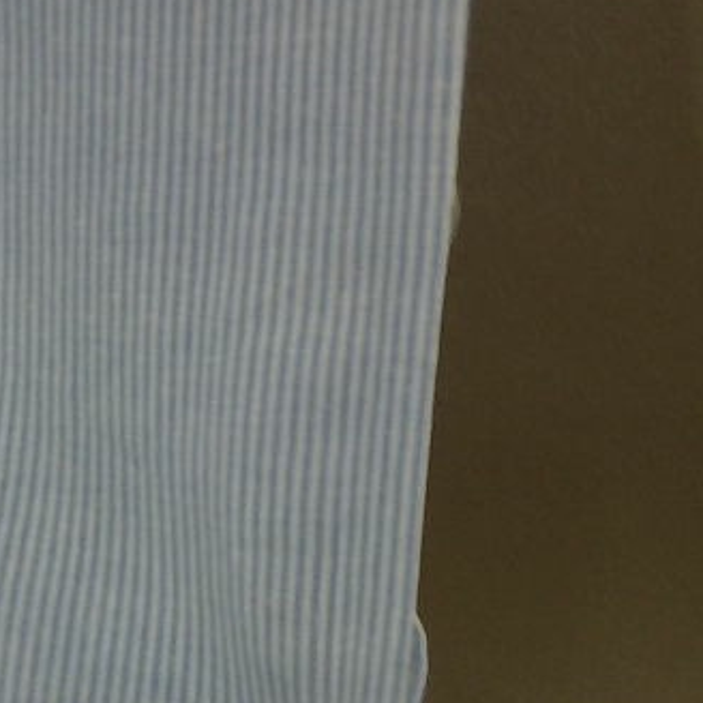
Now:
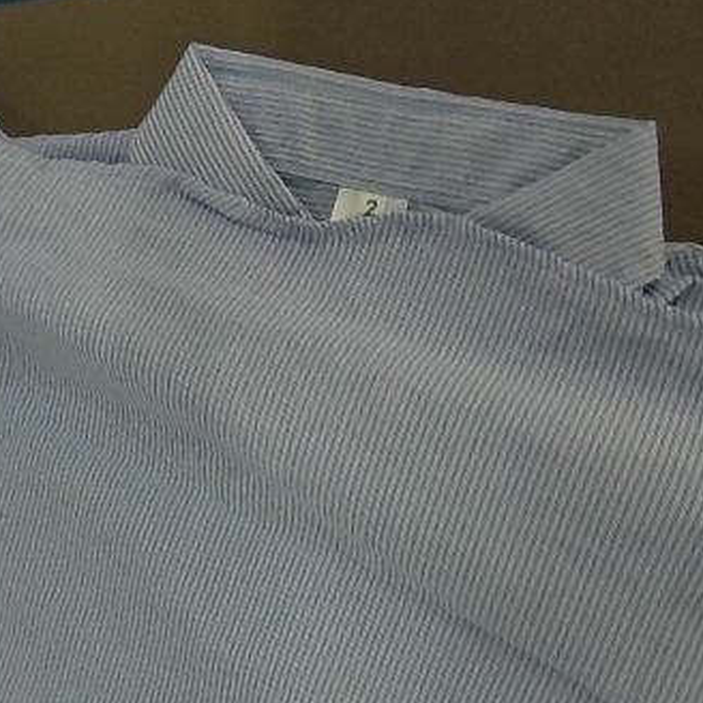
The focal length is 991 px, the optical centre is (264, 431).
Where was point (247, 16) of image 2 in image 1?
out of view
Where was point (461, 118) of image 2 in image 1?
out of view
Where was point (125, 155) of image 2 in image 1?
out of view
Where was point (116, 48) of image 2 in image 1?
out of view
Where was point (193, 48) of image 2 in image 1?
out of view
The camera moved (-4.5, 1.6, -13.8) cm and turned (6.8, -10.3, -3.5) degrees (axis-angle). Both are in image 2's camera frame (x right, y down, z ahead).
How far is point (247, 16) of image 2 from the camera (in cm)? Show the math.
Match in image 1: out of view, so can't triangulate
Depth by eye ≈ 35.5 cm
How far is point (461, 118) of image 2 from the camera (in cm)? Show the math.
Match in image 1: out of view, so can't triangulate
Depth by eye ≈ 32.8 cm
